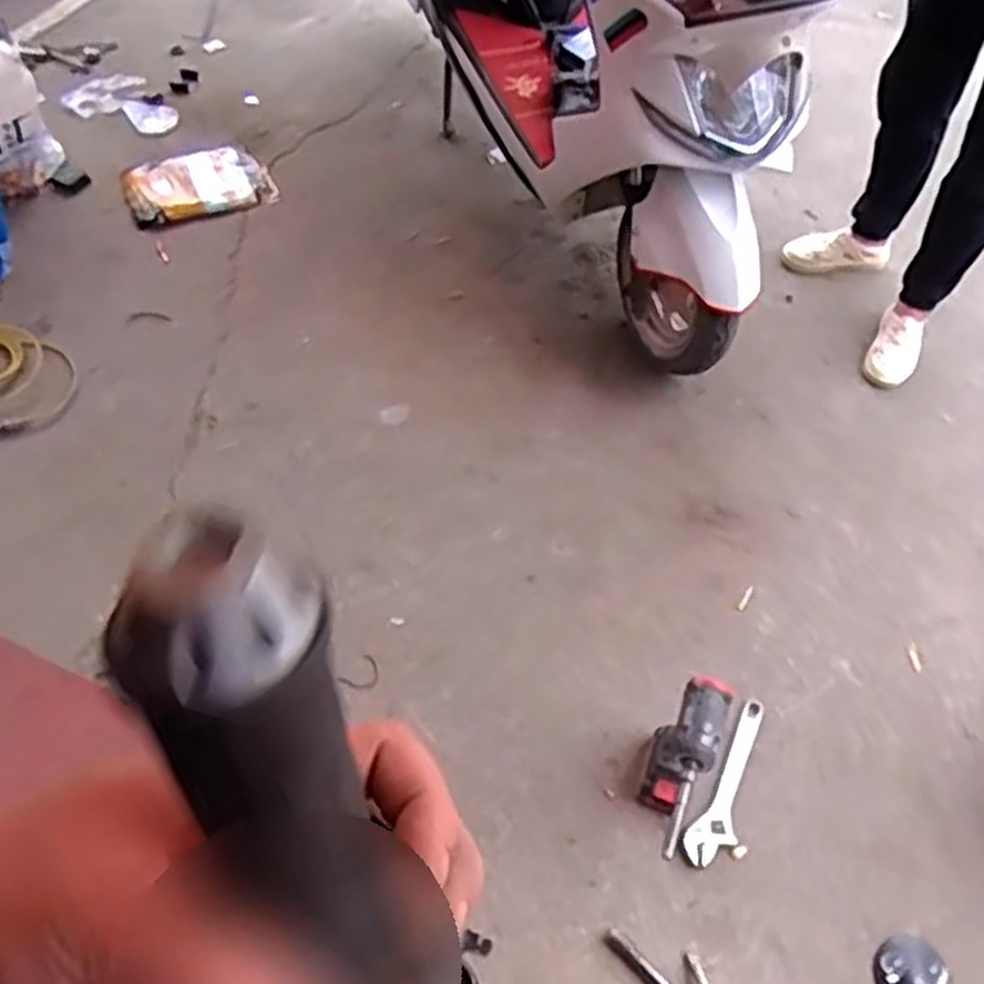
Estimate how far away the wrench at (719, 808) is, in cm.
137.8
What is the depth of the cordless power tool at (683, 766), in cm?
126.2
